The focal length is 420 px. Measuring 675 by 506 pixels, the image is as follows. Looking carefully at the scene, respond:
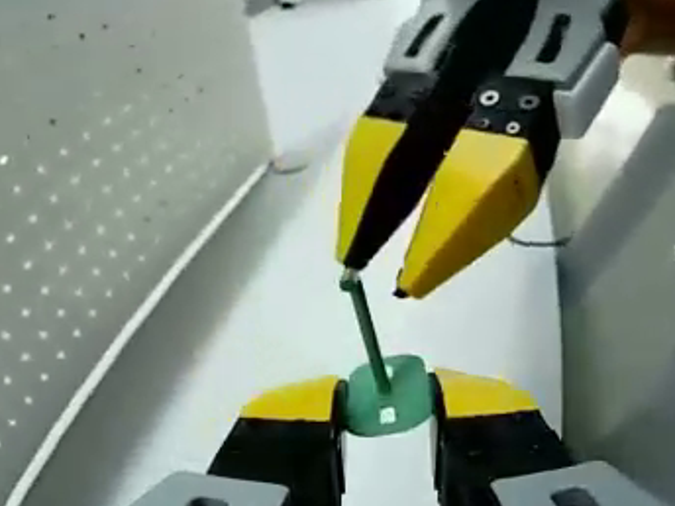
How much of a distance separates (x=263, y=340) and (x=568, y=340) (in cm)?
24.8

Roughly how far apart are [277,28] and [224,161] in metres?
1.137

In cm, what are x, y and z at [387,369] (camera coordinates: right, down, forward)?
(1.3, 3.3, 11.2)

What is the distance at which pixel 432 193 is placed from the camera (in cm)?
10.3

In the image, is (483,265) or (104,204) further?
(483,265)

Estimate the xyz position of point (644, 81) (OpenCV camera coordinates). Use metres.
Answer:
(2.280, -1.188, 2.282)

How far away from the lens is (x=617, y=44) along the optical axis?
0.103 metres

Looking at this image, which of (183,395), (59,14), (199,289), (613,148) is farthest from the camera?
(613,148)

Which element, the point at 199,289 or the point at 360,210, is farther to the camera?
the point at 199,289

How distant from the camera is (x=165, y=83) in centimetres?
35.7

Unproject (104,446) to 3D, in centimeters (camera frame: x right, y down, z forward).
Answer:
(-19.1, 16.6, 27.8)

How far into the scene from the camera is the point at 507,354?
0.293 m

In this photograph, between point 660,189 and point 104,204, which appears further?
point 104,204

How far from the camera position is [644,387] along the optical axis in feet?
0.663

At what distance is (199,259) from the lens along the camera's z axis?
1.437 ft

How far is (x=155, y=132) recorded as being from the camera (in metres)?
0.362

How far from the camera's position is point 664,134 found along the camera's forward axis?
0.755 ft

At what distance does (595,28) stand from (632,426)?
233mm

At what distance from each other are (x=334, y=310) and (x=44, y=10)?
341mm

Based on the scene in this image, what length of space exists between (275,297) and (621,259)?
29.6 cm

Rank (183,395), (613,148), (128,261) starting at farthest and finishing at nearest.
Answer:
1. (613,148)
2. (128,261)
3. (183,395)

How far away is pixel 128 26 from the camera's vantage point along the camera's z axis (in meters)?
0.295

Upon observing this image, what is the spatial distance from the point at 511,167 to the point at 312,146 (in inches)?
20.61
